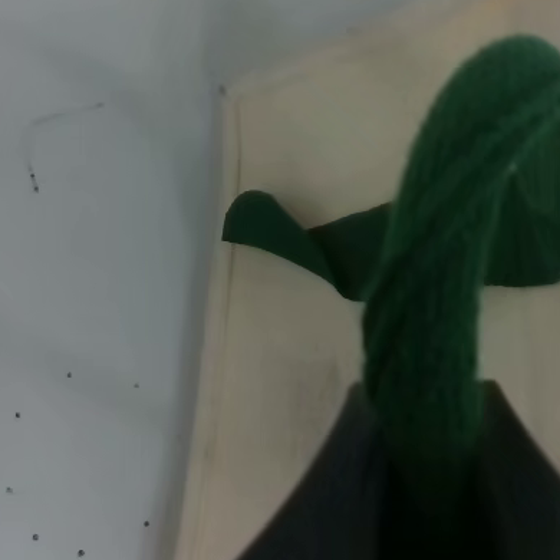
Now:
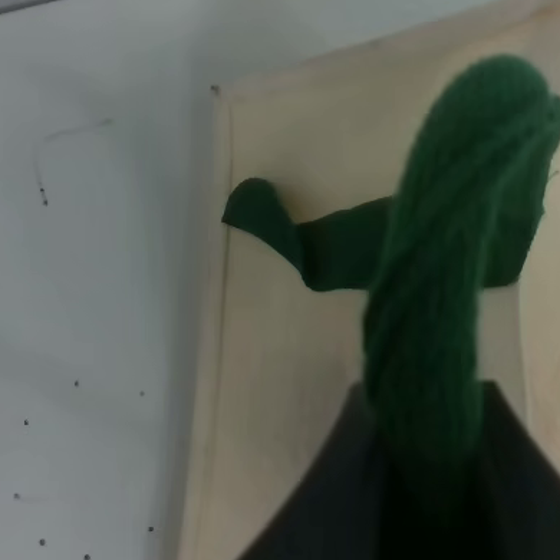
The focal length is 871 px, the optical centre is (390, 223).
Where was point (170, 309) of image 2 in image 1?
[166, 300]
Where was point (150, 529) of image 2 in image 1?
[145, 523]
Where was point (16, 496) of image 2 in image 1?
[9, 491]
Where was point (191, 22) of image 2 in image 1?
[187, 1]
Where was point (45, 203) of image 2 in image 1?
[35, 189]
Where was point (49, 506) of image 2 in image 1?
[43, 501]
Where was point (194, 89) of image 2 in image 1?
[190, 72]
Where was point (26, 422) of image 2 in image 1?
[19, 416]
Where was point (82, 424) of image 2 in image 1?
[76, 418]
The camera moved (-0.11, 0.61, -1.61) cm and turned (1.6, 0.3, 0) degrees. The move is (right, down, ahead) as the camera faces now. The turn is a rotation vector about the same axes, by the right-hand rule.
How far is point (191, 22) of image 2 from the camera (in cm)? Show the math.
In image 1: (187, 1)
Lens distortion: small
With the camera's turn undone = (187, 1) rotated by (-1.6, -0.3, 0) degrees = (184, 26)
Parallax in x = 184 - 191 = -7 px, too small to triangulate
Depth by eye ≈ 50.0 cm
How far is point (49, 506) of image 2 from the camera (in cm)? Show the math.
In image 1: (43, 501)
Lens distortion: small
With the camera's turn undone = (43, 501) rotated by (-1.6, -0.3, 0) degrees = (34, 529)
Parallax in y = 529 - 506 = 23 px
Pixels from centre = 529 - 223 = 306 px
Depth = (focal length · move down - pixels from centre · move ahead) / parallax = (871 · 0.61 - 306 · (-1.61)) / 23 = (531.31 - (-492.66)) / 23 = 1023.97 / 23 = 44.5 cm
